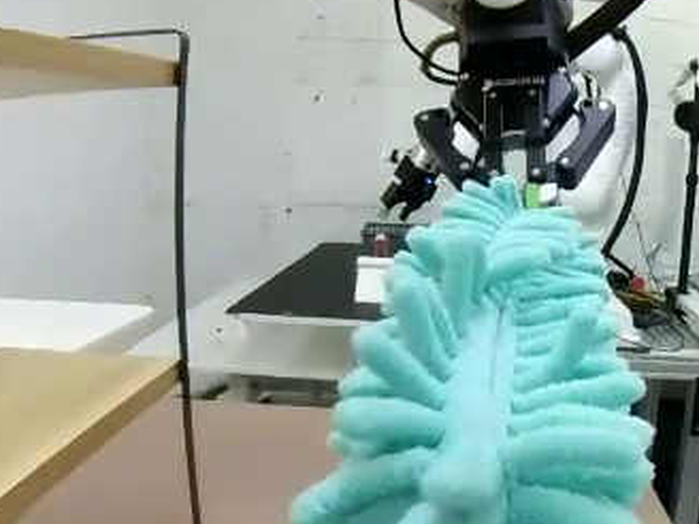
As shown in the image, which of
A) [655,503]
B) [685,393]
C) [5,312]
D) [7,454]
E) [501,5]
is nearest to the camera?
[7,454]

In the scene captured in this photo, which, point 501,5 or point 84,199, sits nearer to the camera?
point 501,5

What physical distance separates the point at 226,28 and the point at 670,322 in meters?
2.36

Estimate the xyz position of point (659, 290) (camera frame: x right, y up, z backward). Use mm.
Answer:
(880, -70, -2084)

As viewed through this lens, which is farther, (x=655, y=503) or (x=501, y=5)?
(x=655, y=503)

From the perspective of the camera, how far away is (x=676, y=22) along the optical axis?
3.13m

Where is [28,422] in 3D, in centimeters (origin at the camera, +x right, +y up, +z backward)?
(-16.0, -7.5, -35.4)

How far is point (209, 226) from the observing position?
3.51 metres

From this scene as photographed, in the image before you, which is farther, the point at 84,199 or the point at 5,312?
the point at 84,199

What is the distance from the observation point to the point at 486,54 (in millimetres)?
463

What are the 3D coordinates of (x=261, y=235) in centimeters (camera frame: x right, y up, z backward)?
(-40.0, 12.4, -348.0)

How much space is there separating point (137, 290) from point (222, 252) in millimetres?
488

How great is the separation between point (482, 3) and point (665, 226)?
2.68 m

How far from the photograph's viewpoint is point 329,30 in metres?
3.33

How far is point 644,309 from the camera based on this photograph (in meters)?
1.92

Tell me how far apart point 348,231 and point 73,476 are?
2822mm

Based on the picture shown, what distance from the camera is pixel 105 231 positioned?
2899 mm

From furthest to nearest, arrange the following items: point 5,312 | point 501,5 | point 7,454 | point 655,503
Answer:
point 5,312
point 655,503
point 501,5
point 7,454

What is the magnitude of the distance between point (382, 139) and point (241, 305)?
176.6 centimetres

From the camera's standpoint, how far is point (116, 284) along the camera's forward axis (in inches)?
117.69

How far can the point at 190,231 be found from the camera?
11.556 feet

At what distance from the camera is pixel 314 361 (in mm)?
1711

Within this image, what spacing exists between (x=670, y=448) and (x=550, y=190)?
5.016 feet
